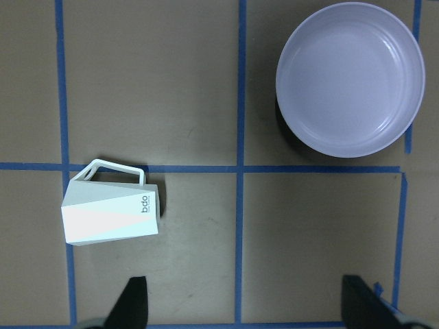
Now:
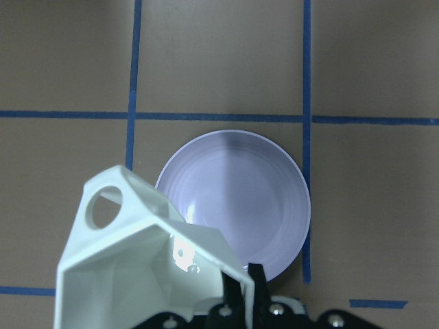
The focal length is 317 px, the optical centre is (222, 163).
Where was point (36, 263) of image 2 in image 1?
[154, 142]
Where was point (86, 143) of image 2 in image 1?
[198, 18]
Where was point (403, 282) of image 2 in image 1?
out of view
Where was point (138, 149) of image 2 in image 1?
[252, 24]
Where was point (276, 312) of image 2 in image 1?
on the gripper
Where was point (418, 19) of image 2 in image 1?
out of view
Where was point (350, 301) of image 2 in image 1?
out of view
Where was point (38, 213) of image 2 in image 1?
[153, 92]
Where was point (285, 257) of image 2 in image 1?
[396, 127]
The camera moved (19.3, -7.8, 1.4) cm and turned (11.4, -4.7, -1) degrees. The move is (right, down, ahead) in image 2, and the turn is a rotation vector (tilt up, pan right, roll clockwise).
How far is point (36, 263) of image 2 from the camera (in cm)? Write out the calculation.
Match in image 1: (154, 142)
Lens distortion: small
Without the rotation = (154, 142) rotated by (-11.4, 4.7, 1) degrees = (180, 204)
Shift in x = 180 - 36 = 144 px
Pixels from centre = 180 - 222 = -42 px
Depth = (focal length × move right - pixels from centre × move ahead) / shift = (317 × 19.3 - (-42) × 1.4) / 144 = (6118.1 - (-58.8)) / 144 = 6176.9 / 144 = 42.9 cm
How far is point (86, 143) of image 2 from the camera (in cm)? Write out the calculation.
Match in image 1: (198, 18)
Lens distortion: small
Without the rotation = (198, 18) rotated by (-11.4, 4.7, 1) degrees = (227, 89)
Shift in x = 227 - 86 = 141 px
Pixels from centre = 227 - 222 = 5 px
Depth = (focal length × move right - pixels from centre × move ahead) / shift = (317 × 19.3 - 5 × 1.4) / 141 = (6118.1 - 7) / 141 = 6111.1 / 141 = 43.3 cm
